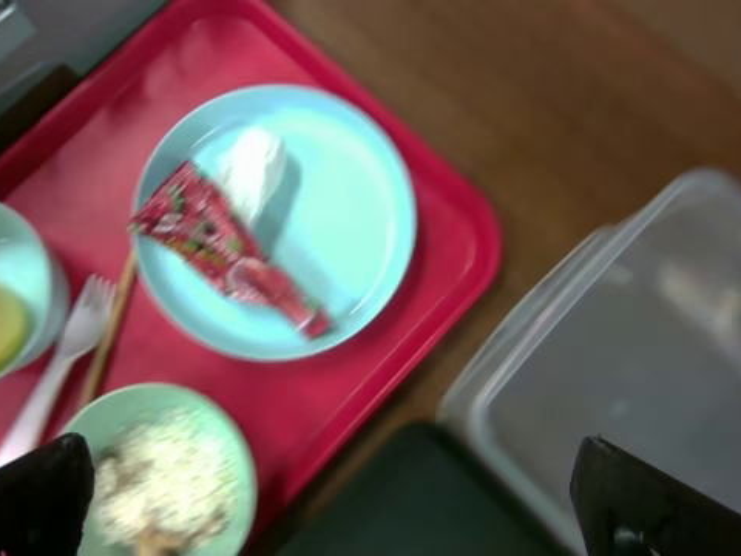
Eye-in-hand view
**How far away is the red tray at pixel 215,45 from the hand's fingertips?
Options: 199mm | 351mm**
351mm

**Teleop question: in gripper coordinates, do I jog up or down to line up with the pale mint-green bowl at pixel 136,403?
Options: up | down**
down

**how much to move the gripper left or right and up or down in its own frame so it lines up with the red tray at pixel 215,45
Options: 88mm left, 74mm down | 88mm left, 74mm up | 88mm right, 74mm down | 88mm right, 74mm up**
88mm left, 74mm up

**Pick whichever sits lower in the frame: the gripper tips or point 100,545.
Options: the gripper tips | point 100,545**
point 100,545

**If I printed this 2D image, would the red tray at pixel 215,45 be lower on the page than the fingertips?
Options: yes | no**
no

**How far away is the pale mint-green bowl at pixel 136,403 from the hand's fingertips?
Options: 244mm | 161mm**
244mm

